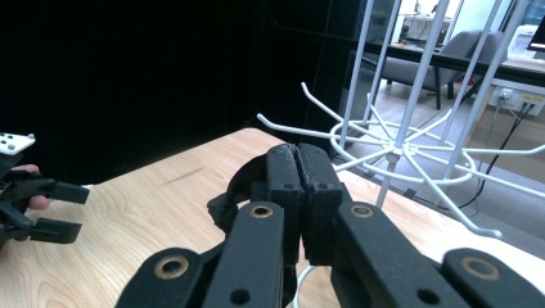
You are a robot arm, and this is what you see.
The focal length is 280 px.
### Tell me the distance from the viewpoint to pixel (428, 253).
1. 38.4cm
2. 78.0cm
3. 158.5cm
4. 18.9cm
1

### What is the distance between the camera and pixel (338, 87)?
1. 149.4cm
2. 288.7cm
1

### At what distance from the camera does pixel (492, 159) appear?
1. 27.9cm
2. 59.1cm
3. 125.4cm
3

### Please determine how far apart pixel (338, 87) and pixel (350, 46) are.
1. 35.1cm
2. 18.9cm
1

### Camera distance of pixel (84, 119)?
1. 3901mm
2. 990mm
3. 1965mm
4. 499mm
2

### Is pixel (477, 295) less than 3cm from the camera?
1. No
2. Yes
1

